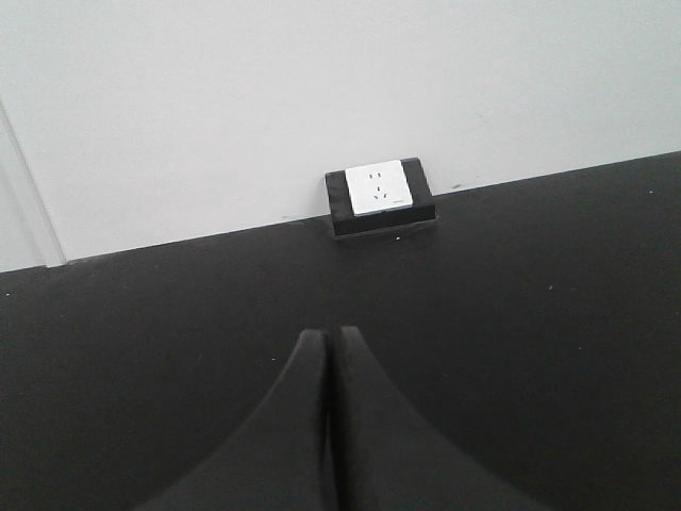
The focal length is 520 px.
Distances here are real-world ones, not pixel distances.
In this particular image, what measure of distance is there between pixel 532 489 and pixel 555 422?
0.209 ft

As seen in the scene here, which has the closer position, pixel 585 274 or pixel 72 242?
pixel 585 274

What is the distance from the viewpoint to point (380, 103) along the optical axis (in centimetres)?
76.9

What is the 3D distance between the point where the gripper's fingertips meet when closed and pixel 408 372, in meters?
0.369

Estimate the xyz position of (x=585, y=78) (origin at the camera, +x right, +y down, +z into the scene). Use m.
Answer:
(0.378, -0.225, 0.777)

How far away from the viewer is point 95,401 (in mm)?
504

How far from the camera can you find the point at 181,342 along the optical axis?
57.1cm

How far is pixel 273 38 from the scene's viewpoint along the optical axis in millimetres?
719

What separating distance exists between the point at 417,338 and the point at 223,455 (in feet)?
1.505

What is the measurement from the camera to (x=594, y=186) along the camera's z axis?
76.3 centimetres

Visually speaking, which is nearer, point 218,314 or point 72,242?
point 218,314

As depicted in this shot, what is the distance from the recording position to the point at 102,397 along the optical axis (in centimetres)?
50.9

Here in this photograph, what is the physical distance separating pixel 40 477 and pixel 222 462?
45.4 cm

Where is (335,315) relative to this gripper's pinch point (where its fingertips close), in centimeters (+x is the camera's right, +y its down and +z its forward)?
(0.8, 6.2, 45.1)

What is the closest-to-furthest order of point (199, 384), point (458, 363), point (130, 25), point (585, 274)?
point (458, 363) → point (199, 384) → point (585, 274) → point (130, 25)

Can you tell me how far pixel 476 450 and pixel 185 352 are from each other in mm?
310

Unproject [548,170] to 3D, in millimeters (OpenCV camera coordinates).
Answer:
(348, -95, 833)

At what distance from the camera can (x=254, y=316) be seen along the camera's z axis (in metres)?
0.595

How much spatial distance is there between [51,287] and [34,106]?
25.3 centimetres

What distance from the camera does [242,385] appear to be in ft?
1.608

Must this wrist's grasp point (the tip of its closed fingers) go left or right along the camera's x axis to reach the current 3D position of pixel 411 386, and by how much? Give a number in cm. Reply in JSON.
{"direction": "right", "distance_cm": 7.1}

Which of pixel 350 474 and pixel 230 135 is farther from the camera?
pixel 230 135

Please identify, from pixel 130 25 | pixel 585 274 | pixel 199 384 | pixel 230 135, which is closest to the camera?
pixel 199 384

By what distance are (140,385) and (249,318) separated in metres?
0.132

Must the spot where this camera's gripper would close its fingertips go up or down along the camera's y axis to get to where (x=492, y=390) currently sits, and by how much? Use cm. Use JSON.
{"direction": "down", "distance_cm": 10.1}

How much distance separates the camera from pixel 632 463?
0.352 meters

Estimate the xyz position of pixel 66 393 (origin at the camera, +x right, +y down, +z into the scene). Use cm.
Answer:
(-25.9, 16.1, 52.4)
